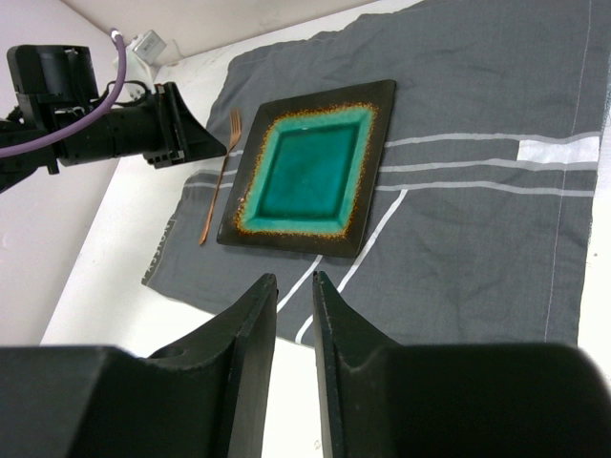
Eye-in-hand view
How much more forward travel do the fingers need to be level with the cloth located at 472,257? (Unit: mm) Answer in a sentence. The fingertips would draw even with the cloth located at 472,257 after a forward move of 100 millimetres.
How much more forward travel do the fingers need to be level with the plate located at 300,197? (Unit: mm) Answer in a sentence. The fingertips would draw even with the plate located at 300,197 after a forward move of 234 millimetres.
I need to center on the cloth located at 472,257. Shift left or right? Answer in a sentence. The side of the gripper that the cloth located at 472,257 is on is the right.
